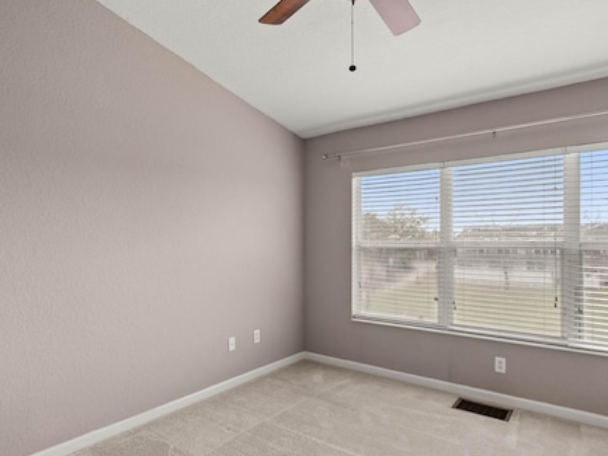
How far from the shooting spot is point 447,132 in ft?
10.9

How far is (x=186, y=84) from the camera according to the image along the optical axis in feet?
10.3

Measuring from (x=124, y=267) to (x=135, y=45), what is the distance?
1.57 m

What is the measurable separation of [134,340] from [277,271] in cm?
155

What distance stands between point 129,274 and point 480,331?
9.13 feet

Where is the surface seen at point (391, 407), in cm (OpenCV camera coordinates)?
(68, 140, 295)

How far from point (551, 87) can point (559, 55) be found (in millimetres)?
366

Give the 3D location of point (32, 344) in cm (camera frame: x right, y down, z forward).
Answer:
(-157, 68, 231)

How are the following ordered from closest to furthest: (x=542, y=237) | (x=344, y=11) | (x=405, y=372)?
(x=344, y=11) → (x=542, y=237) → (x=405, y=372)

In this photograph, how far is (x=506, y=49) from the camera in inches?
99.6

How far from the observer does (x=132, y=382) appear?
275 cm

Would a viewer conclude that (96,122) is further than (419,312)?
No

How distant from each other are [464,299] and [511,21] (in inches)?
82.5

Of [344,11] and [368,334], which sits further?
[368,334]

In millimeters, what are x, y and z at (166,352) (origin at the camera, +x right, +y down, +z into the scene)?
(-1035, 951, 2960)

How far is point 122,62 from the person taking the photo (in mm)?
2743

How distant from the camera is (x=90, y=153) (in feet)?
8.49

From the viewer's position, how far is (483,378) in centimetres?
309

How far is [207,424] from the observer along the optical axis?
2.74 m

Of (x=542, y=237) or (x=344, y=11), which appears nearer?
(x=344, y=11)

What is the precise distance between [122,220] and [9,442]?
1.41 meters

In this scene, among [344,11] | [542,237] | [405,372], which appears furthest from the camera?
[405,372]

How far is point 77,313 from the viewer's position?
8.21 ft
